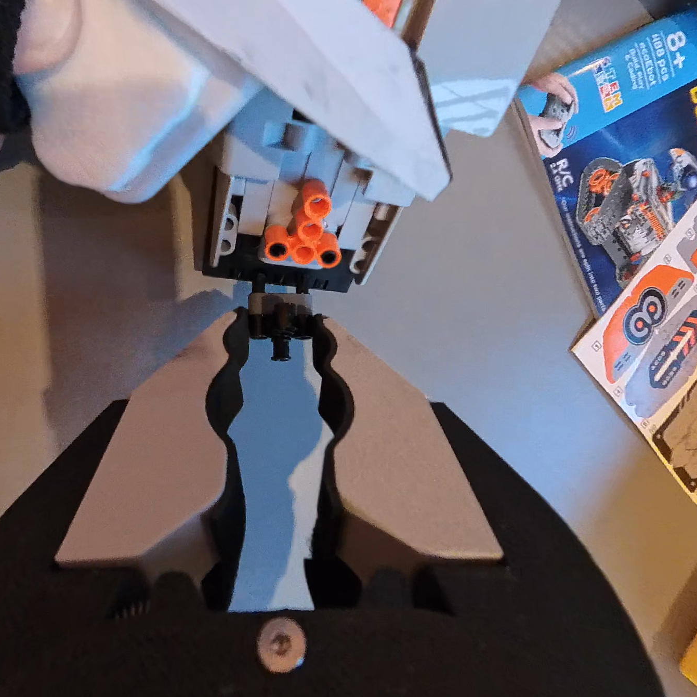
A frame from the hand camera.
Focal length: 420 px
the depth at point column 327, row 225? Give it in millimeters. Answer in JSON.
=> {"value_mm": 127}
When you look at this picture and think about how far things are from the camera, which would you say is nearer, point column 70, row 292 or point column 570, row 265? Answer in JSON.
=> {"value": "point column 70, row 292"}
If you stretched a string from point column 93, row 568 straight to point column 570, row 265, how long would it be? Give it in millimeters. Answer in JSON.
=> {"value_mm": 244}
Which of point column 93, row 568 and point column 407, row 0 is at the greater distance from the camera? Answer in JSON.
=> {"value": "point column 407, row 0"}
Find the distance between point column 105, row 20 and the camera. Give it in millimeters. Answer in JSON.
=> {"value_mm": 63}
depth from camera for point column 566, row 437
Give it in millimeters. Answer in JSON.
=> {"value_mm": 238}
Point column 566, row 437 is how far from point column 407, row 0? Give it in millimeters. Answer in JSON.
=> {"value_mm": 216}
